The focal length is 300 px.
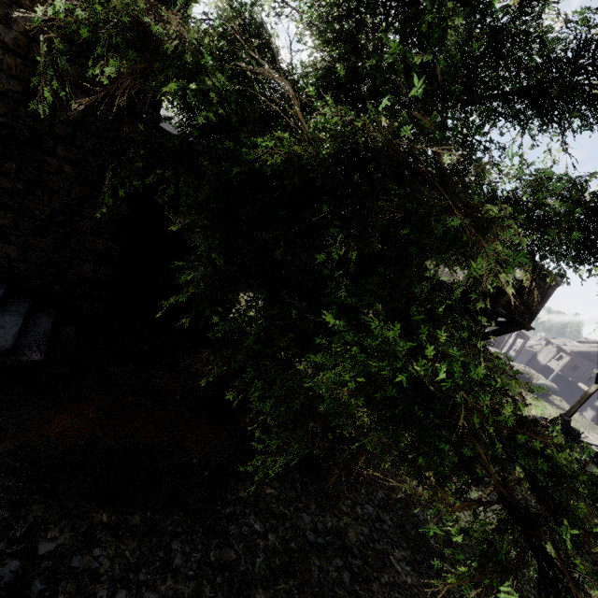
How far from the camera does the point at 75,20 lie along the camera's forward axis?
10.8ft

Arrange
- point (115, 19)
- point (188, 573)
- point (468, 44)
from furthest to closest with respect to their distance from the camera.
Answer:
1. point (188, 573)
2. point (468, 44)
3. point (115, 19)

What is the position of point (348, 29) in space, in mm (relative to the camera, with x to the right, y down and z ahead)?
(657, -3610, 4004)

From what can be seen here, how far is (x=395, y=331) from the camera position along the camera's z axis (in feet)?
6.08

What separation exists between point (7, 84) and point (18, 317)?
514 cm

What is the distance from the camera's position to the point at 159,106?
299 inches

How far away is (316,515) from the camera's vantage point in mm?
7215

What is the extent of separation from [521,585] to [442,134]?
12.3m

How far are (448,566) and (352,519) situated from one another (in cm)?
288

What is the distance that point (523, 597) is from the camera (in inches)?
316

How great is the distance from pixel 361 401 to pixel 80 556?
554cm

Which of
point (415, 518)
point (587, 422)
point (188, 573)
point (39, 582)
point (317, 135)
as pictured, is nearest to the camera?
point (317, 135)

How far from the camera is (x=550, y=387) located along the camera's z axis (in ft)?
110

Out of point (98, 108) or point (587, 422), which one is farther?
point (587, 422)

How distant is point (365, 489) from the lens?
8.85 m

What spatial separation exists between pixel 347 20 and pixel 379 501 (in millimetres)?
10851

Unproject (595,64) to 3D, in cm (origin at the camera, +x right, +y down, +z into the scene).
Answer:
(380, -300, 383)

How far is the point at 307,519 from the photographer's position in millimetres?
6977

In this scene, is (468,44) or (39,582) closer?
(468,44)

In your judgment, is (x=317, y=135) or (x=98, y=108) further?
(x=98, y=108)

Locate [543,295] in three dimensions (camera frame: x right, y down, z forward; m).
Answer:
(12.72, -0.17, 15.57)

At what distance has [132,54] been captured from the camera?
3.02m

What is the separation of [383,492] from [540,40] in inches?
415
